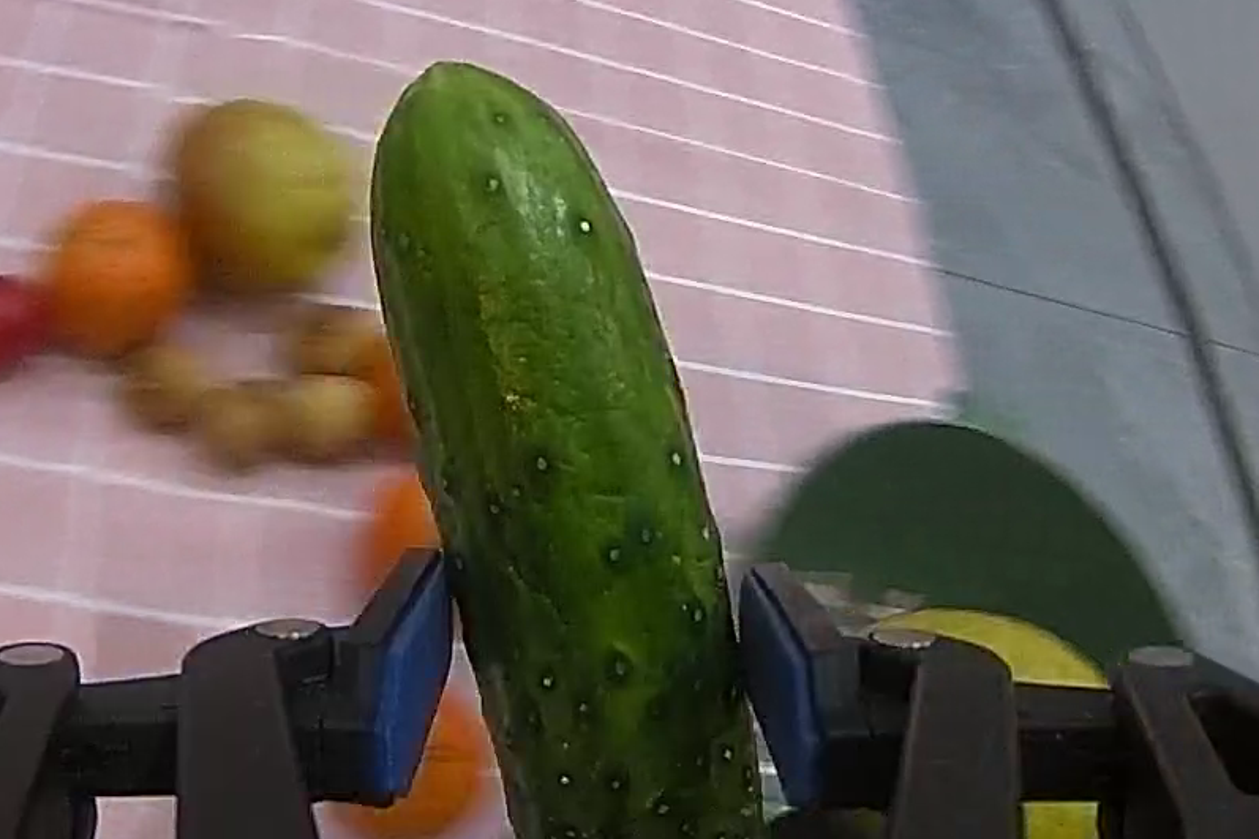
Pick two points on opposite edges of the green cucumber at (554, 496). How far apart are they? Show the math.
Real span ~ 3.2 cm
Opposite edges: (439, 525), (700, 460)
Span in pixels = sqrt((700 - 439)**2 + (525 - 460)**2) = 269 px
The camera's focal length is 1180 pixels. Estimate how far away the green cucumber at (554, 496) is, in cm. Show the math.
Distance from the camera = focal length * real span / span in pixels = 1180 * 3.2 / 269 = 14.0 cm
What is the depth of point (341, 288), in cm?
39.5
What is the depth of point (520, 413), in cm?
13.4
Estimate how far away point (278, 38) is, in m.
0.446
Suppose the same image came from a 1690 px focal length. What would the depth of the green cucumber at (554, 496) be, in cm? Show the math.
Distance from the camera = focal length * real span / span in pixels = 1690 * 3.2 / 269 = 20.1 cm
